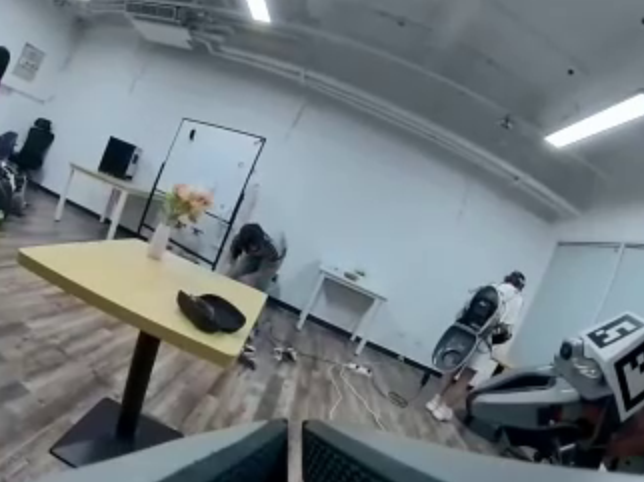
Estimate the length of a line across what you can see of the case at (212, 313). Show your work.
Physical size ≈ 16.0 cm
Edges: (181, 310), (245, 317)
Size in pixels = √((245 − 181)² + (317 − 310)²) = 64 px
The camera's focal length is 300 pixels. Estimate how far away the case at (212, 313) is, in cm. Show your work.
Distance = focal length × physical size / size in pixels = 300 × 16.0 / 64 = 75.0 cm
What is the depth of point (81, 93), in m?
4.100
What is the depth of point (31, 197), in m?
3.667
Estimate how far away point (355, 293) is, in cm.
397.4
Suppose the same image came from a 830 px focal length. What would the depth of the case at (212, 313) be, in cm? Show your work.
Distance = focal length × physical size / size in pixels = 830 × 16.0 / 64 = 207.5 cm
